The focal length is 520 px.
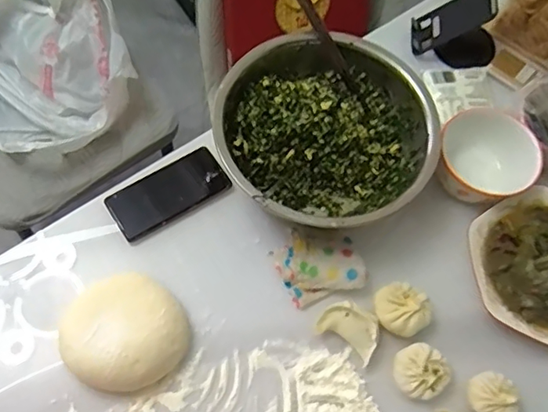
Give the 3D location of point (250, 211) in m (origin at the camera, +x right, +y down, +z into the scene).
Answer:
(-0.035, 0.009, 0.706)

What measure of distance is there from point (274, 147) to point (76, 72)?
0.52m

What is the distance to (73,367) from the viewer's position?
21.15 inches

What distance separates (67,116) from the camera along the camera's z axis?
1.03 m

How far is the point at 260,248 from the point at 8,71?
2.389 feet

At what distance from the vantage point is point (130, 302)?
0.58 m

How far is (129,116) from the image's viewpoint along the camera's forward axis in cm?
113.5

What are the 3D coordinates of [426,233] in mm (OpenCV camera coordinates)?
(190, 39, 715)

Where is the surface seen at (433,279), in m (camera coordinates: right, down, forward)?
(0.198, 0.097, 0.700)

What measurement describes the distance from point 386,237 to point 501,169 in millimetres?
191

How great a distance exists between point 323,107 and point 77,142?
1.804 feet

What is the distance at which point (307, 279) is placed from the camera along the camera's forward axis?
2.178 feet

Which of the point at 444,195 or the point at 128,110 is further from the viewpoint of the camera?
the point at 128,110

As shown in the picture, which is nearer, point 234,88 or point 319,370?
point 319,370

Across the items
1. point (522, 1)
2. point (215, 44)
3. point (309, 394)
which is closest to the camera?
point (309, 394)

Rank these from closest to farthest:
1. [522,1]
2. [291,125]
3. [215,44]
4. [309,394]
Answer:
[309,394], [291,125], [522,1], [215,44]

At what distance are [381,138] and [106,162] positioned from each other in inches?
22.77

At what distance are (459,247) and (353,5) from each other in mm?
622

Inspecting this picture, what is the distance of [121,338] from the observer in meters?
0.55

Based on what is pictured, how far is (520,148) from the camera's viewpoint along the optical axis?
756mm

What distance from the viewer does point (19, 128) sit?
102.3cm

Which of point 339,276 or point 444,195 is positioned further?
point 444,195

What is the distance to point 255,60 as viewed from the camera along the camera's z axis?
71.2 cm
